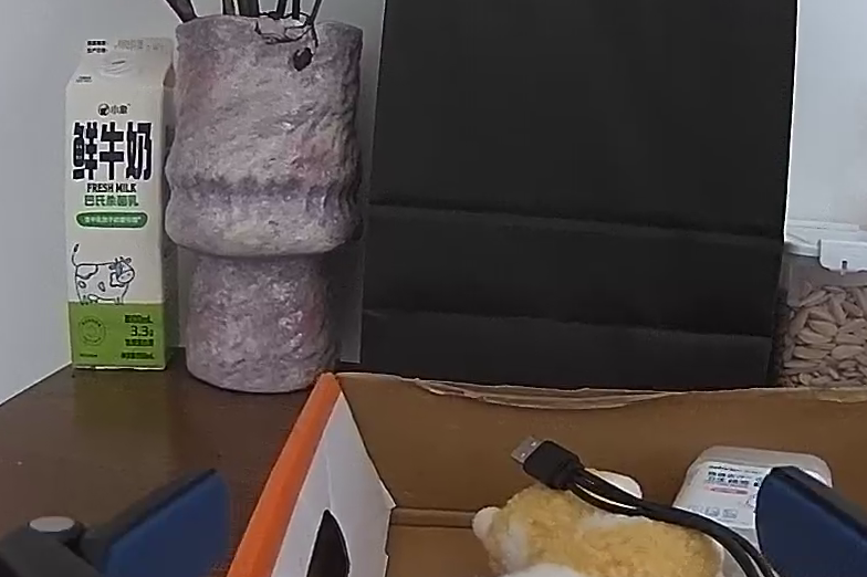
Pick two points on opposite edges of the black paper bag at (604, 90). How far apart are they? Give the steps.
True size ≈ 25.0 cm
Opposite edges: (379, 75), (791, 104)
Apparent size = √((791 - 379)² + (104 - 75)²) = 413 px
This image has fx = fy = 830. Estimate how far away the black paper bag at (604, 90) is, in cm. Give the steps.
Distance = focal length × true size / apparent size = 830 × 25.0 / 413 = 50.2 cm
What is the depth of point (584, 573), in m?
0.237
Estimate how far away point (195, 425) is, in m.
0.464
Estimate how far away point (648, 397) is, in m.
0.357
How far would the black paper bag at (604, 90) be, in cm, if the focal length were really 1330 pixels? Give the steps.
Distance = focal length × true size / apparent size = 1330 × 25.0 / 413 = 80.5 cm
